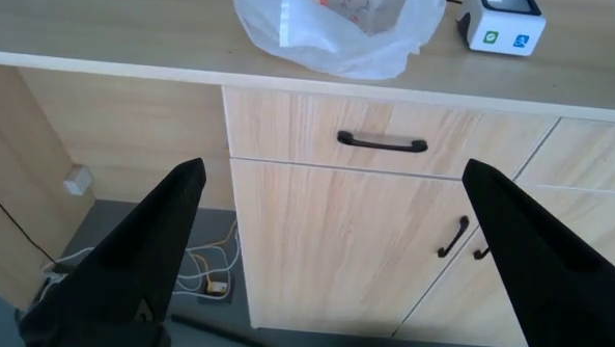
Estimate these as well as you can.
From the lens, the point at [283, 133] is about 50 centimetres away.
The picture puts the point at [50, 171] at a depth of 114 centimetres.
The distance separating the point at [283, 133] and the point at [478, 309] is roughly 75 centimetres.
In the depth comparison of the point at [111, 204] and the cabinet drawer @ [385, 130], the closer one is the cabinet drawer @ [385, 130].
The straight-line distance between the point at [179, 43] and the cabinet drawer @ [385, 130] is 31 centimetres.
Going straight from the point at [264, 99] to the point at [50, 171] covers 105 centimetres.
